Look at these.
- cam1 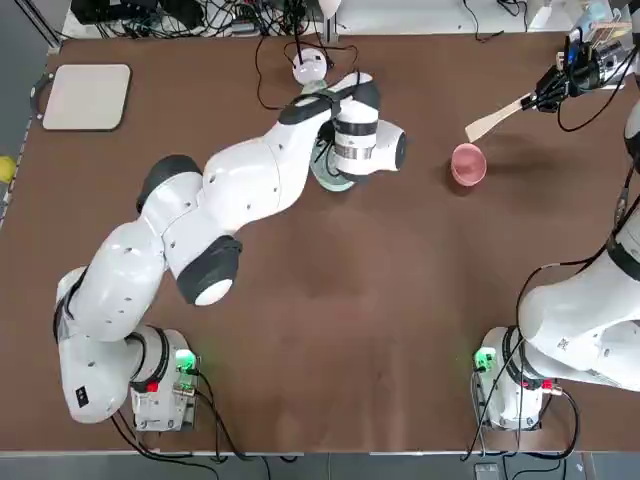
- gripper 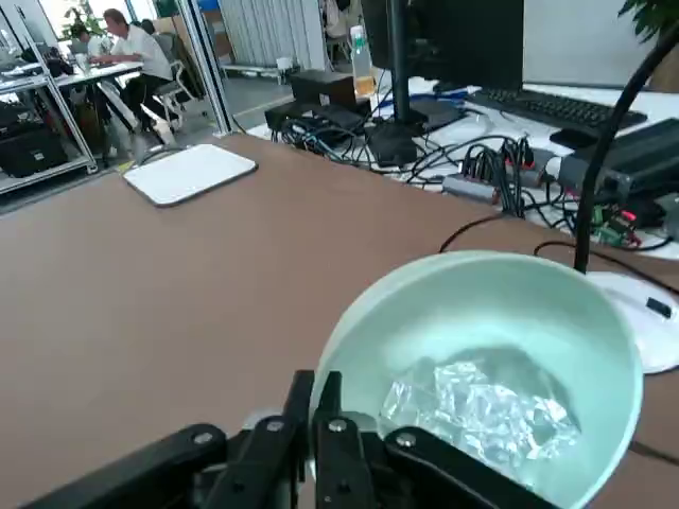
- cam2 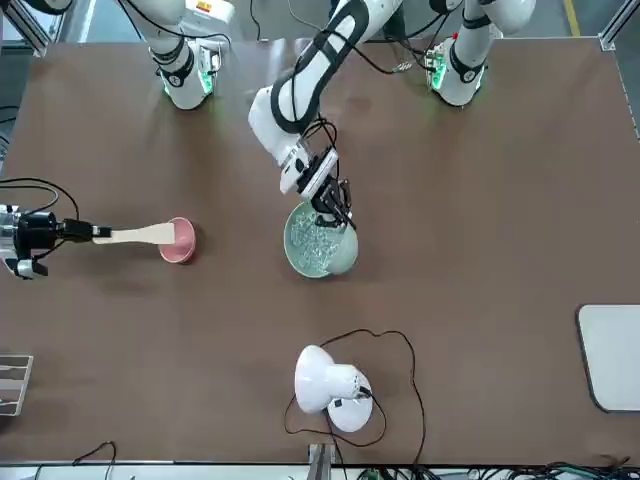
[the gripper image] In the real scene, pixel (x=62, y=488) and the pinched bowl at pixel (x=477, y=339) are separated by 0.158 m, point to point.
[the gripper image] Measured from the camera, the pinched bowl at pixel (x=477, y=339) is 0.187 m away.
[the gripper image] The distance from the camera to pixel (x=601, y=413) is 0.160 m.
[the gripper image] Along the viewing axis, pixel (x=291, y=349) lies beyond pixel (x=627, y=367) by 0.313 m.
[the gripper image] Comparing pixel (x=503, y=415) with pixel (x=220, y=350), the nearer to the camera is pixel (x=503, y=415).
